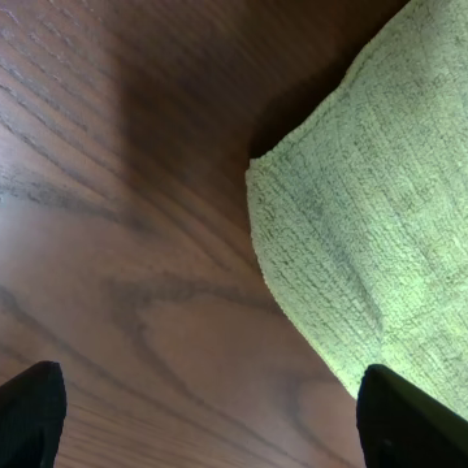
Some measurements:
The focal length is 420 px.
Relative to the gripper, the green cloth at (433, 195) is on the right.
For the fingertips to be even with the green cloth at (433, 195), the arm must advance 13.1 cm.
